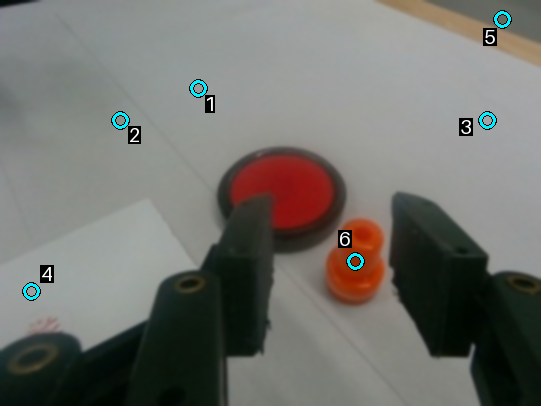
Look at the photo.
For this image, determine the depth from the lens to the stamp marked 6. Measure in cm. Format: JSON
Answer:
{"answer_cm": 14.8}
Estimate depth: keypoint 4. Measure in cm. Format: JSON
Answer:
{"answer_cm": 17.8}
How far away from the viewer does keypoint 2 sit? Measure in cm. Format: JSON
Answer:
{"answer_cm": 26.8}
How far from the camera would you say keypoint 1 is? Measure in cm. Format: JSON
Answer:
{"answer_cm": 29.4}
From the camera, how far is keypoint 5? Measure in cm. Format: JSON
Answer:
{"answer_cm": 130.5}
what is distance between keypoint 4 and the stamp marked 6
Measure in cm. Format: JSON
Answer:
{"answer_cm": 14.9}
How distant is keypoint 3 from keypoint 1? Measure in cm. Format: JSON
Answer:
{"answer_cm": 21.8}
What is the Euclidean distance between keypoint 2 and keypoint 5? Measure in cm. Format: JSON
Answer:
{"answer_cm": 156.0}
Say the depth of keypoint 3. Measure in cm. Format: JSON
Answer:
{"answer_cm": 25.1}
